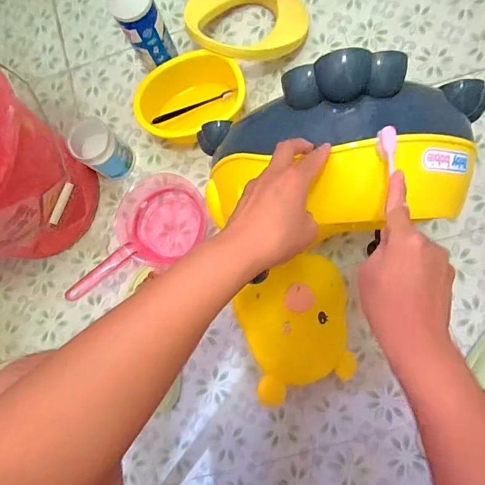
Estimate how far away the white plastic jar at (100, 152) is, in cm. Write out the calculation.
Opposite edges: (73, 127), (129, 171)
Real size ≈ 14.2 cm
Size in pixels = sqrt((129 - 73)^2 + (171 - 127)^2) = 71 px
Focal length ≈ 370 px
Depth = focal length * real size / size in pixels = 370 * 14.2 / 71 = 74.0 cm
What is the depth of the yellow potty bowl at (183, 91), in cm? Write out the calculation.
Opposite edges: (133, 96), (246, 96)
Real size ≈ 22.6 cm
Size in pixels = 246 - 133 = 113 px
Depth = focal length * real size / size in pixels = 370 * 22.6 / 113 = 74.0 cm
